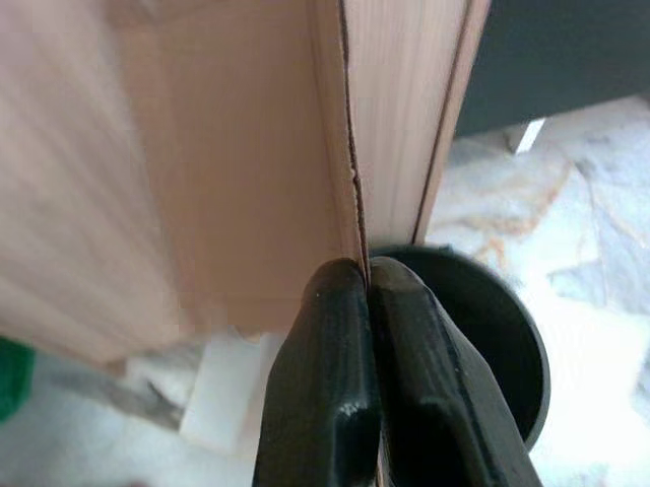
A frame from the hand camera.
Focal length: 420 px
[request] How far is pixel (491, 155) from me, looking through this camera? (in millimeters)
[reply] Approximately 941 mm.
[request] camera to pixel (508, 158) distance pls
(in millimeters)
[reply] Approximately 935 mm.
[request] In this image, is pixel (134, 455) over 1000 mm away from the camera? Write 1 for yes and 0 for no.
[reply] 0
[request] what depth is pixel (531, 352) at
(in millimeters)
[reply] Approximately 475 mm.
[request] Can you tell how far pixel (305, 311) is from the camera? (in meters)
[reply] Approximately 0.071 m.
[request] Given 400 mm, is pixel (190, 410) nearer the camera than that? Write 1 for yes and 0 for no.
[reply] 0
